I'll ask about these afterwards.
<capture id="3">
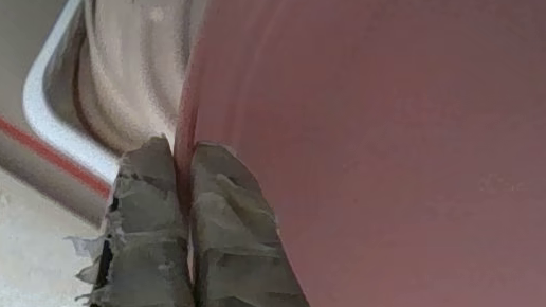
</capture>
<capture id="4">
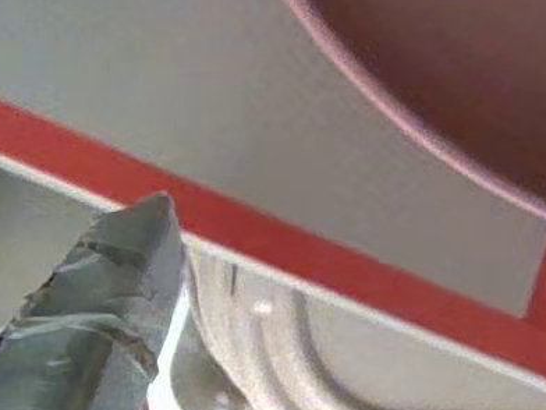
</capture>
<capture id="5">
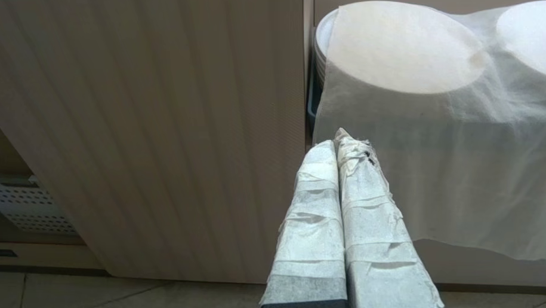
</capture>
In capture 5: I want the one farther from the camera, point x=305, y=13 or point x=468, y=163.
Point x=468, y=163.
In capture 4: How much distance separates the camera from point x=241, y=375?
Around 0.270 m.
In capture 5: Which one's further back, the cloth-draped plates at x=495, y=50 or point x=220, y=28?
The cloth-draped plates at x=495, y=50.
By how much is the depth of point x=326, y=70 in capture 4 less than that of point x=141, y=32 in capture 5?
0.226 m.
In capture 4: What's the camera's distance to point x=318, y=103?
Around 0.173 m.
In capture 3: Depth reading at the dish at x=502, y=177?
Around 0.206 m.
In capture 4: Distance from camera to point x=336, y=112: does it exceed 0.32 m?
No.
